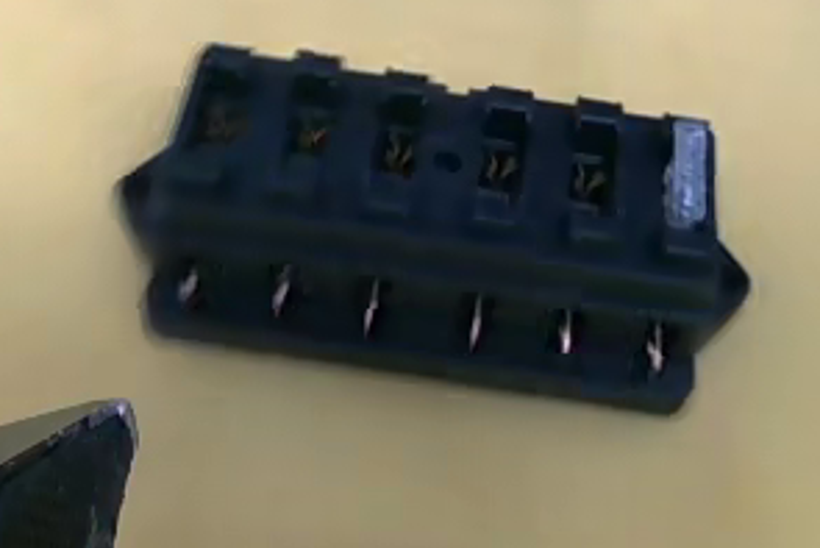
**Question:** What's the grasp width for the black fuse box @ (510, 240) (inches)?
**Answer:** approximately 1.8 inches

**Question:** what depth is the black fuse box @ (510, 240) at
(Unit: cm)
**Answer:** approximately 16.2 centimetres

